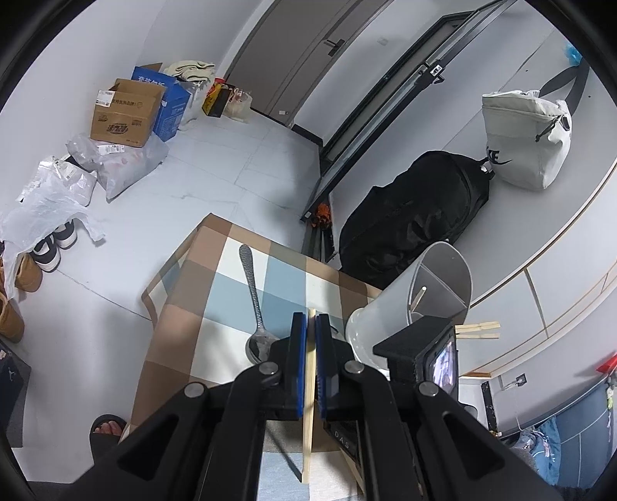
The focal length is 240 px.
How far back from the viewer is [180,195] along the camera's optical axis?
851mm

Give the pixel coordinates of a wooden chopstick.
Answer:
(309, 406)

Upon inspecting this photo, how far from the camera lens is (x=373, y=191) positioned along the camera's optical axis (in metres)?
0.703

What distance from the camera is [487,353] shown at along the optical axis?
72.4 centimetres

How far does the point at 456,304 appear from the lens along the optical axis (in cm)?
26.5

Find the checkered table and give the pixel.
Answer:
(201, 278)

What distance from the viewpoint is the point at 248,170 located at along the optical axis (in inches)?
49.38

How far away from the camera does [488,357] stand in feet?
2.547

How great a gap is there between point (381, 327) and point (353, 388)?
0.688 ft

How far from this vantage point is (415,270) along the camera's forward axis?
0.245 meters

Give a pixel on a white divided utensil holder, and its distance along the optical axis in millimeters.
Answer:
(410, 309), 232 millimeters

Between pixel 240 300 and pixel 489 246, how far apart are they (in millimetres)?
535

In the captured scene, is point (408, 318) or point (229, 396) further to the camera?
point (408, 318)

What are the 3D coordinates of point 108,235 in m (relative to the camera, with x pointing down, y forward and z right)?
(-0.060, 0.562, -0.639)

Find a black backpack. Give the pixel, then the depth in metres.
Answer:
(417, 216), 0.491 metres

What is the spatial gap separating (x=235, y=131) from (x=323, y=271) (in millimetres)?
1529

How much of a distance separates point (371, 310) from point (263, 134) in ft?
5.898

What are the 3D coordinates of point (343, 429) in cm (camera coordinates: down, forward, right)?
(13.8, 14.4, 2.7)

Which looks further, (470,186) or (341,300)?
(470,186)

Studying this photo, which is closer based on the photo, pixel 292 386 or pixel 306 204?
pixel 292 386

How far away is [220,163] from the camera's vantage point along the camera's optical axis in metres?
1.147
